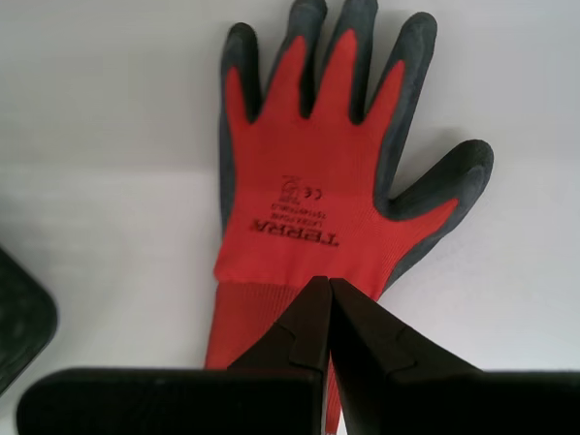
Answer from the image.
Check if pixel column 310, row 269 is closer to camera than pixel column 126, row 421.
[A] Yes
[B] No
B

Say the depth of pixel column 194, row 239.
[A] 13.2 in
[B] 19.8 in
[C] 8.9 in
[D] 29.5 in
C

Tell me the distance from the viewpoint to pixel column 463, row 122.
[A] 4.6 in
[B] 8.4 in
[C] 28.5 in
[D] 15.5 in
B

